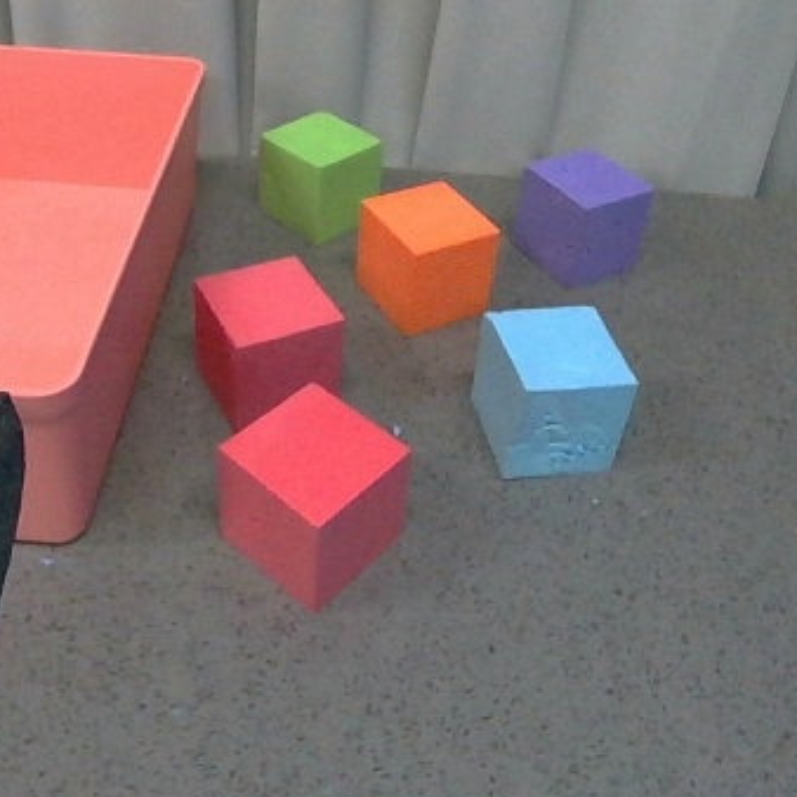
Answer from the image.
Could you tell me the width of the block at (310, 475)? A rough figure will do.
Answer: 8 centimeters
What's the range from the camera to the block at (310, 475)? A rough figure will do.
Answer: 39 centimeters
